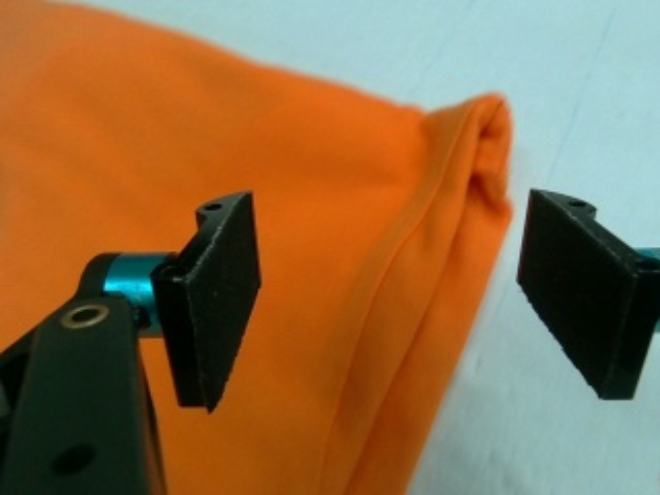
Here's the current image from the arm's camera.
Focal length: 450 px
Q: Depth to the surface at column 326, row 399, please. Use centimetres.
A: Maybe 14.6 cm.
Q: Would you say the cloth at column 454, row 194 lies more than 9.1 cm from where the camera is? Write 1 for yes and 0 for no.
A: 1
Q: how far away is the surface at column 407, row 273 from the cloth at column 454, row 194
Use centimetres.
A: Close to 3.7 cm.
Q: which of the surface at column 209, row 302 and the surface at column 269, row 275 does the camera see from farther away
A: The surface at column 269, row 275 lies farther out.
